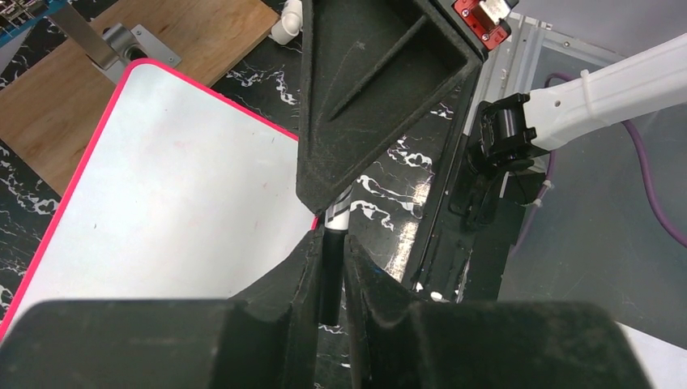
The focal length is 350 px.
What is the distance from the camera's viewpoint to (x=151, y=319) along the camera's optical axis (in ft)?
0.106

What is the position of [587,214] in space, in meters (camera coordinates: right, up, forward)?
(0.397, -0.026, 0.548)

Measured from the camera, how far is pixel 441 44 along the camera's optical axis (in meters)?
0.118

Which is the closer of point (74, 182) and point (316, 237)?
point (316, 237)

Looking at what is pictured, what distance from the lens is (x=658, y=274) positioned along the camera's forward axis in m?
0.532

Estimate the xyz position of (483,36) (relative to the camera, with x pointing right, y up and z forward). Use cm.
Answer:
(4.7, 5.2, 11.2)

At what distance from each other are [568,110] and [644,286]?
0.350 metres

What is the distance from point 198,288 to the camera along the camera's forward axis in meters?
0.402

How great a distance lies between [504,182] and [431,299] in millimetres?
217

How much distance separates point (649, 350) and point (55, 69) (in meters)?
0.992

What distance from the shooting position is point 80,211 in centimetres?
33.8

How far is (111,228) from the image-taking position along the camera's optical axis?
35.3 cm

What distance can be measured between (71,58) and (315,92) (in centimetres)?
61.4

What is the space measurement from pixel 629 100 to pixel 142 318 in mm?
438

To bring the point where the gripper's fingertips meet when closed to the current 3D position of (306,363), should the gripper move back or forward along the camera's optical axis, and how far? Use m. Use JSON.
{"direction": "back", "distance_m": 0.066}

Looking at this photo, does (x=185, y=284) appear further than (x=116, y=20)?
No

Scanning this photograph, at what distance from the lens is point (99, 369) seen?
0.098ft

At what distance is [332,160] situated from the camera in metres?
0.135

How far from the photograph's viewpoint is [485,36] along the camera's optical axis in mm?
112

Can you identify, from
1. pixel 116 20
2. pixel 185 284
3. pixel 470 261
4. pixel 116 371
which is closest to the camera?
pixel 116 371

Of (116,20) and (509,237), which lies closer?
(509,237)

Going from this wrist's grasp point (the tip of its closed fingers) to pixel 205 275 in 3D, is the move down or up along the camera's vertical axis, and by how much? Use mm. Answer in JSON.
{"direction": "down", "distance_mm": 73}

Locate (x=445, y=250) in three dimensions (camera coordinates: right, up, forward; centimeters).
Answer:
(16.3, -7.8, 52.5)

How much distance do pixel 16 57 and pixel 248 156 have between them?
1.497ft

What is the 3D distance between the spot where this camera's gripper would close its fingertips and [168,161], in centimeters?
30.4

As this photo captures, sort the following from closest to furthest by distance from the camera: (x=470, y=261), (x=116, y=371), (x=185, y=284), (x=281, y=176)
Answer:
(x=116, y=371)
(x=185, y=284)
(x=281, y=176)
(x=470, y=261)

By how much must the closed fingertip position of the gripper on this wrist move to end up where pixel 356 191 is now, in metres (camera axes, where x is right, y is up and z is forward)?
(0.031, 0.027, 0.387)
